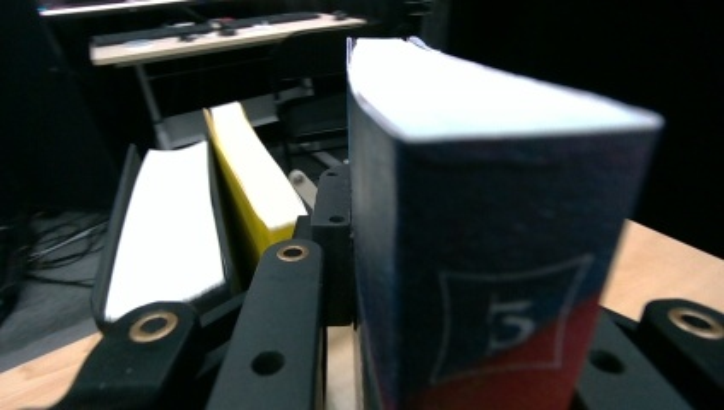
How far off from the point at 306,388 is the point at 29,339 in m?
1.554

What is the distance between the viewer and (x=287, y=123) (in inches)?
58.03

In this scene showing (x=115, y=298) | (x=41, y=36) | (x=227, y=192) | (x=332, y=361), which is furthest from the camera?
(x=41, y=36)

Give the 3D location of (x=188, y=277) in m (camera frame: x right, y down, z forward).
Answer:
(-0.058, 0.024, 0.123)

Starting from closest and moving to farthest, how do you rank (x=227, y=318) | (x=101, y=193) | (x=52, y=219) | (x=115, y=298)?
(x=227, y=318)
(x=115, y=298)
(x=101, y=193)
(x=52, y=219)

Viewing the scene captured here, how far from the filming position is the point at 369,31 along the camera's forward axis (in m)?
1.375

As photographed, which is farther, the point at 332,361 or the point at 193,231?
the point at 332,361

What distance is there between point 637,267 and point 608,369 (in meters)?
0.440

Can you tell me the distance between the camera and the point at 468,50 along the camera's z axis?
1298mm

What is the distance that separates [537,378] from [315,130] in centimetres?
141.5

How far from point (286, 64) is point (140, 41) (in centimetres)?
52.4

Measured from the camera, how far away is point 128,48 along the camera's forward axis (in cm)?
122.7

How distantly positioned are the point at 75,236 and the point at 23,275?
0.798ft

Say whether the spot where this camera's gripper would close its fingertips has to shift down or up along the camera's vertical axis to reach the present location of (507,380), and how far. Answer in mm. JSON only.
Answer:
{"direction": "down", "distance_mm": 22}

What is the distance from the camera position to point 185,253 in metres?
0.134

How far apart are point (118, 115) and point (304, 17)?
879mm

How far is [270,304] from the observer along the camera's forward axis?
0.064 metres

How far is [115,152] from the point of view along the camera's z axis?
141.5cm

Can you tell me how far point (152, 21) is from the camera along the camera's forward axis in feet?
4.957

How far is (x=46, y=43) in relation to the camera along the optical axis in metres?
1.143

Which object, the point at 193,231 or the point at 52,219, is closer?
the point at 193,231

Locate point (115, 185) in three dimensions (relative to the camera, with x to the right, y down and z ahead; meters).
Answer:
(-0.967, -0.078, 1.443)

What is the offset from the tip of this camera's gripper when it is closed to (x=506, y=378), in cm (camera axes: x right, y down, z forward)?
(1.0, 2.1, -6.2)

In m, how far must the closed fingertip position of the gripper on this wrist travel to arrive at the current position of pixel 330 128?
1.351

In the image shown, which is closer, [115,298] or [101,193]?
[115,298]

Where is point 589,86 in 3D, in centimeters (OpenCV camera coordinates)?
(63.3, -33.1, 102.2)

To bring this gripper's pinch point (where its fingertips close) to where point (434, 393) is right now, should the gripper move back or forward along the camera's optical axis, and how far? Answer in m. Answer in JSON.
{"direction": "back", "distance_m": 0.061}
